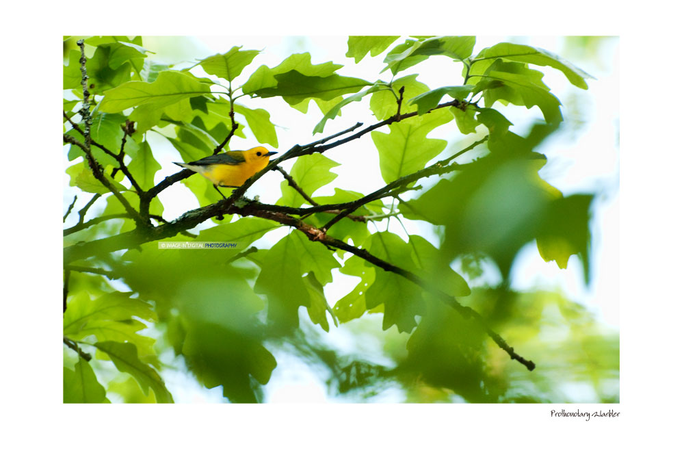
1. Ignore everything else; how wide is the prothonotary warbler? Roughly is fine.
roughly 4 centimetres
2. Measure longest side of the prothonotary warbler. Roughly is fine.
Somewhere around 13 centimetres.
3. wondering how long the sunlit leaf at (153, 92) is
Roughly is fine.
I'd say 13 centimetres.
